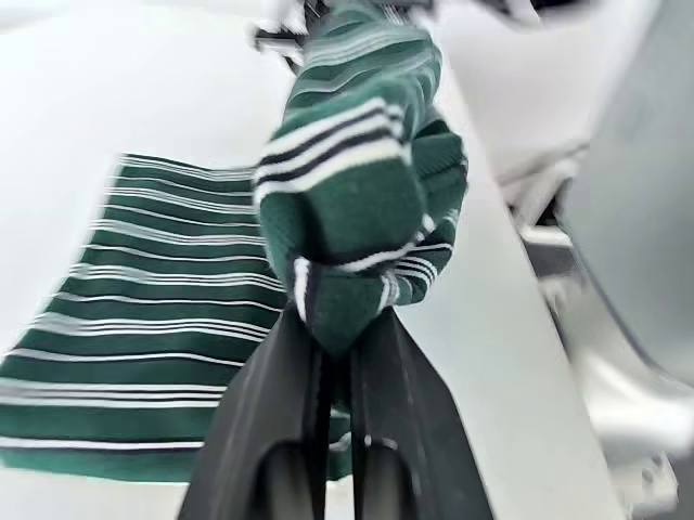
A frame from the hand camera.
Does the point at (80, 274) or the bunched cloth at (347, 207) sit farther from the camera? the point at (80, 274)
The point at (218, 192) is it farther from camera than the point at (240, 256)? yes
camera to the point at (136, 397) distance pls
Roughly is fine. 15 centimetres
